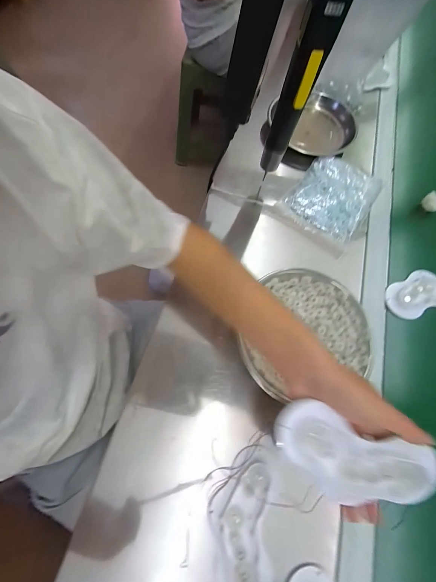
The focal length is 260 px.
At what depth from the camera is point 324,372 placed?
24.3 centimetres

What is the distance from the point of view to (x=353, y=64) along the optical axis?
622 millimetres

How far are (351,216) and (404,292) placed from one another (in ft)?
0.503

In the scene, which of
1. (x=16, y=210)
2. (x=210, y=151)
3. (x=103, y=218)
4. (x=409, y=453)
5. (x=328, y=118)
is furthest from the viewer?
(x=210, y=151)

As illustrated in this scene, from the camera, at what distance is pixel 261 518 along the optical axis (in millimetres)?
313

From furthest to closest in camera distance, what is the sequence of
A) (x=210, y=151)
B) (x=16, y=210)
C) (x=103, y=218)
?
(x=210, y=151), (x=103, y=218), (x=16, y=210)

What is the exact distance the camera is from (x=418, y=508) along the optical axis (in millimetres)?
689

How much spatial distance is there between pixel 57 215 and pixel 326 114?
61.0 centimetres

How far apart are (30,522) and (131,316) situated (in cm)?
44.5

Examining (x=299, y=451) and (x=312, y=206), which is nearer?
(x=299, y=451)

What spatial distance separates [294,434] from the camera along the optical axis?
0.802ft

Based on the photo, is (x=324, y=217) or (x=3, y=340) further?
(x=324, y=217)

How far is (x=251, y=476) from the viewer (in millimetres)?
322

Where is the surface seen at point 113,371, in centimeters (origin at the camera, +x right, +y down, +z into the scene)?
(-18.8, 14.3, 46.5)

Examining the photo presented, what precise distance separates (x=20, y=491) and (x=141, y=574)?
369 millimetres

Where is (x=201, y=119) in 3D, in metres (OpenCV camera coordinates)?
(-0.077, -0.788, 1.159)

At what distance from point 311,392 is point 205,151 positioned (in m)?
1.284

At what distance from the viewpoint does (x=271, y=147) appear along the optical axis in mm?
397

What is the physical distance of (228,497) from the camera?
0.312 metres

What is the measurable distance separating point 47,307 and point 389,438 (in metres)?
0.361

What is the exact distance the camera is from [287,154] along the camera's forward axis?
50.8cm

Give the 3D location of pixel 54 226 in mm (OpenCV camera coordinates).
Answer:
(-128, -52, 200)
